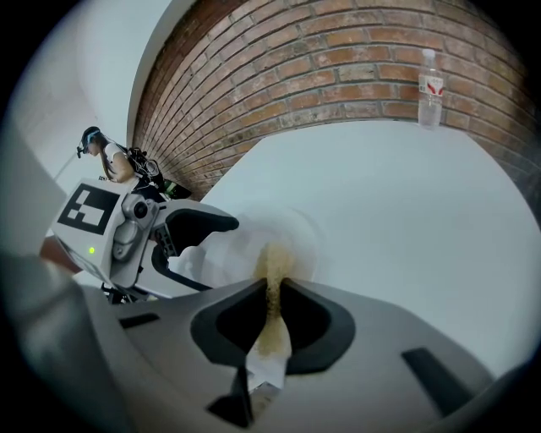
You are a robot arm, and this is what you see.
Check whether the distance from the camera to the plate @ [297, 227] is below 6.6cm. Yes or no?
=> No.
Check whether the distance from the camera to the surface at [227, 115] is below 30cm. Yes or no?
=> No.
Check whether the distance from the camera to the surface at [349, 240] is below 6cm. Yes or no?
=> No.
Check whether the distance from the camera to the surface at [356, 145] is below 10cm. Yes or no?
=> No.
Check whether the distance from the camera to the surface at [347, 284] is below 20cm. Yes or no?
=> Yes.
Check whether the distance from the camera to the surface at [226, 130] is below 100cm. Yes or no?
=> Yes.
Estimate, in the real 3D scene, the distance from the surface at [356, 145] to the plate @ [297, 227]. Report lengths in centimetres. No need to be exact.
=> 24
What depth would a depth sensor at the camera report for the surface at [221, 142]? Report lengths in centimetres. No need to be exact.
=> 64
